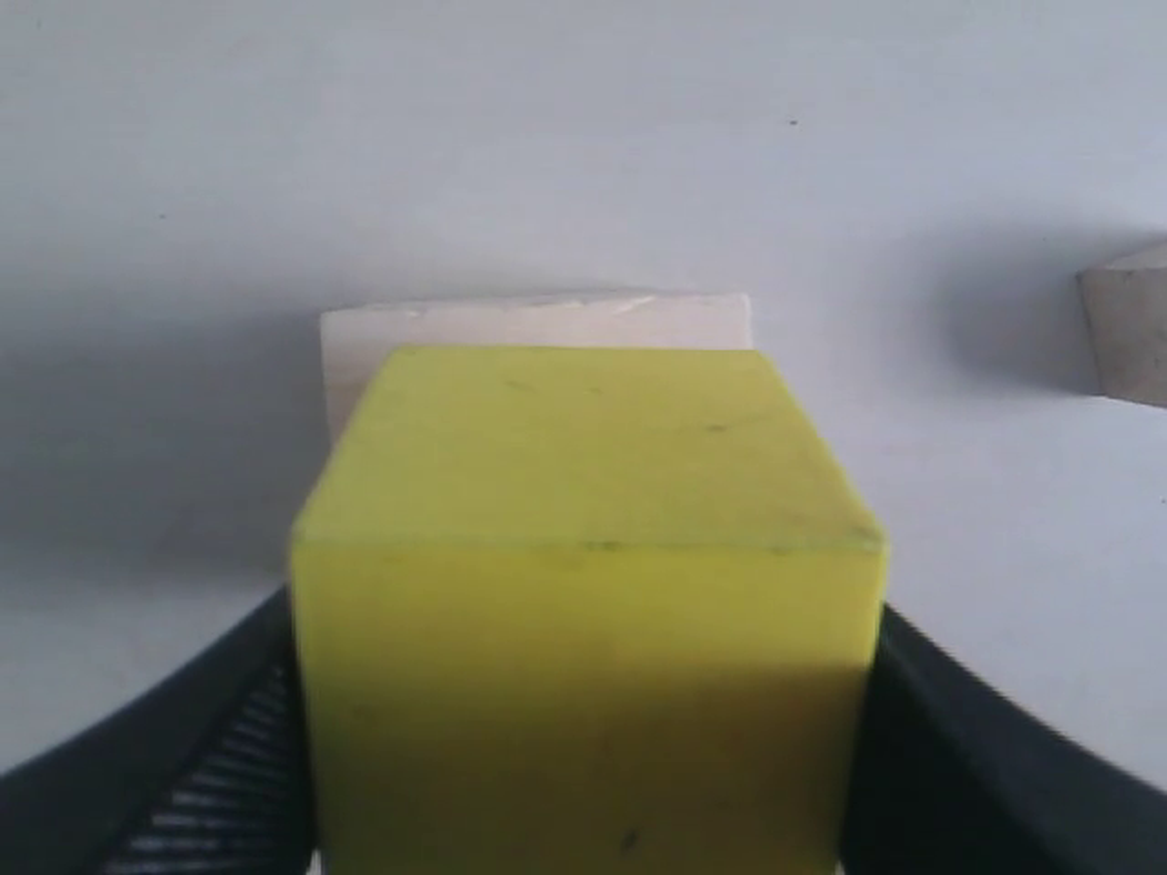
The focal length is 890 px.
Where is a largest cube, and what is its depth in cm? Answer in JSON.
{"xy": [589, 569], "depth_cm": 8.2}
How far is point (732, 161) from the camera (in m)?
0.244
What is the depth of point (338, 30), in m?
0.229
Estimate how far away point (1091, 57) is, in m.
0.252
